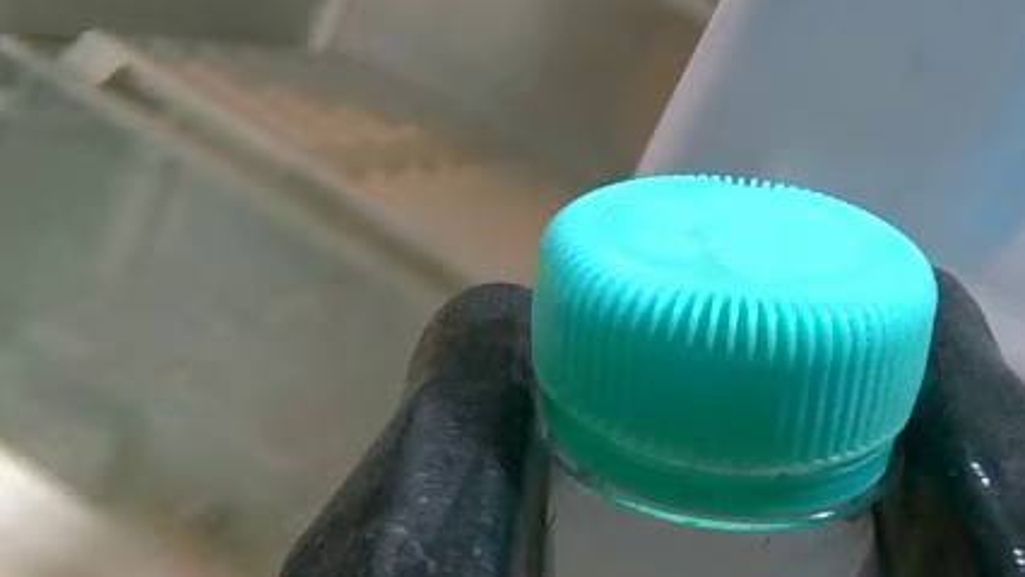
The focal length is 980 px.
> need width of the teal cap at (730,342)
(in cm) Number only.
2.9
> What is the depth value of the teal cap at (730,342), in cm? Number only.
6.3
